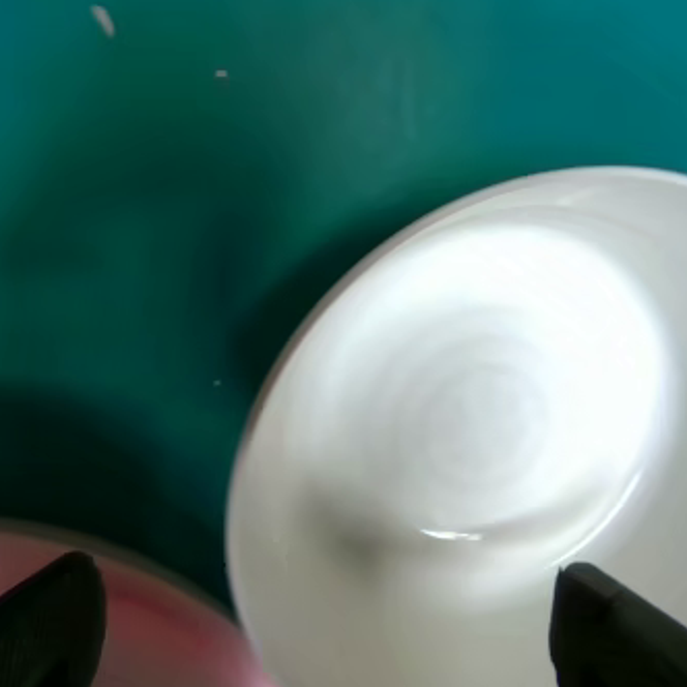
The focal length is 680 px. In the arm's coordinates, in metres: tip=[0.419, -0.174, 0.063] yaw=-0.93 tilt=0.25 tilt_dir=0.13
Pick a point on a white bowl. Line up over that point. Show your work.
White bowl: at (574, 383)
Going straight down, the gripper lands at: (296, 452)
Gap right in the picture: about 0.065 m
Gap up in the picture: about 0.012 m
Picture right, in the arm's axes = (cos(yaw), sin(yaw)) = (cos(-0.93), sin(-0.93)) = (0.598, -0.802)
Picture up, in the arm's axes = (-sin(yaw), cos(yaw)) = (0.802, 0.598)
Move = gap right * picture right + gap up * picture up = 0.065 * (0.598, -0.802) + 0.012 * (0.802, 0.598) = (0.048, -0.045) m
Target = tip + move = (0.419, -0.174) + (0.048, -0.045) = (0.467, -0.219) m
Length of the move = sqrt(0.048^2 + (-0.045)^2) = 0.066 m
Lined up already (within 0.02 m)? 0.066 >= 0.02, so no
